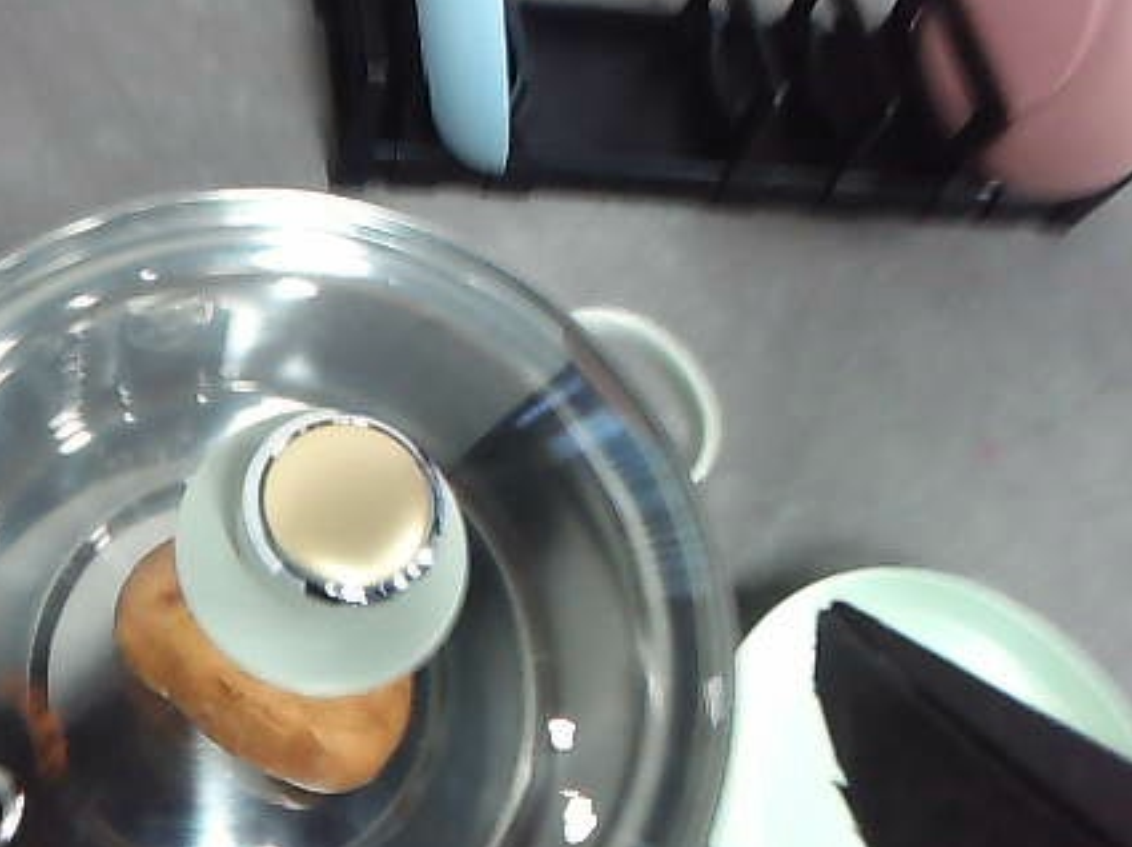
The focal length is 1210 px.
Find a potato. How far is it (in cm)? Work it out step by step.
Location: (318, 744)
Edge pixels: (118, 601), (392, 755)
Apparent size = sqrt((392 - 118)**2 + (755 - 601)**2) = 314 px
Real size ~ 9.2 cm
Depth = focal length * real size / apparent size = 1210 * 9.2 / 314 = 35.5 cm
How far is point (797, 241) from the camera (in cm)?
60.9
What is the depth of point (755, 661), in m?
0.477
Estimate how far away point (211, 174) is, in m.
0.540
